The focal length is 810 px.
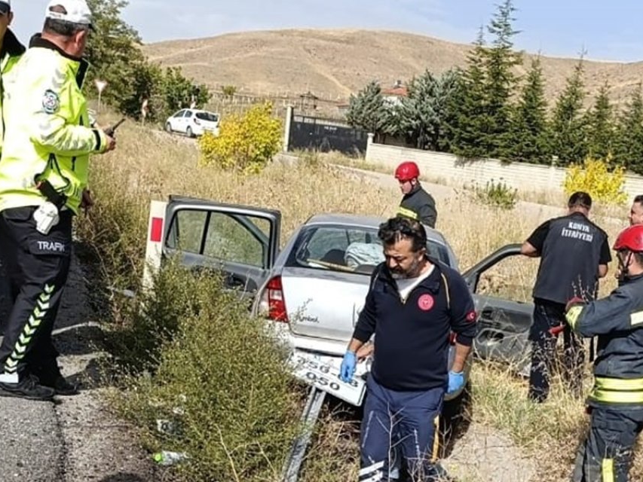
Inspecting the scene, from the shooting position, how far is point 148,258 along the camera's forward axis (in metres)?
5.69

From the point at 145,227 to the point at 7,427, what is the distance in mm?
4641

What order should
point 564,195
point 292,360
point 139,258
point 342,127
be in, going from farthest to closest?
point 342,127 → point 564,195 → point 139,258 → point 292,360

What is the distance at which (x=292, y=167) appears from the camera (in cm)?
1826

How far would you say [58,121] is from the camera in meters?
3.95

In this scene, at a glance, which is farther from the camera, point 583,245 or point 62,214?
point 583,245

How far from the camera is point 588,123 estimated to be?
1462 inches

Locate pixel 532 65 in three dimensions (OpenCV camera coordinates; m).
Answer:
(10.08, -8.37, 38.79)

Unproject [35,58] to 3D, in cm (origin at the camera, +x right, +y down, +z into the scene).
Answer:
(-139, -89, 394)

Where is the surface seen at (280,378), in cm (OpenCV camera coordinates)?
(-20, 69, 407)

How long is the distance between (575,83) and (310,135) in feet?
42.5

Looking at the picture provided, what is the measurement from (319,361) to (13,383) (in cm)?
169

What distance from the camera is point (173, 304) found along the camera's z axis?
4813 millimetres

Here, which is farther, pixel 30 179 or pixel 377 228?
pixel 377 228

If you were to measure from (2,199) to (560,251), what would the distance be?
4.08m

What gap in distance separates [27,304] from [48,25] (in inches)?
54.9

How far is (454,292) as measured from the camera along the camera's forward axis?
4085 millimetres

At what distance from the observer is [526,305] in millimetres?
6749

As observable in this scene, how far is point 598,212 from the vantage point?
19.5 m

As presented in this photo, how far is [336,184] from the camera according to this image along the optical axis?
48.5ft

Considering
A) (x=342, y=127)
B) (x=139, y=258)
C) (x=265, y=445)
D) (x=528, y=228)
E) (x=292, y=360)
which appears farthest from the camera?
(x=342, y=127)

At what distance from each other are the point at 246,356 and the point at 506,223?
898 cm
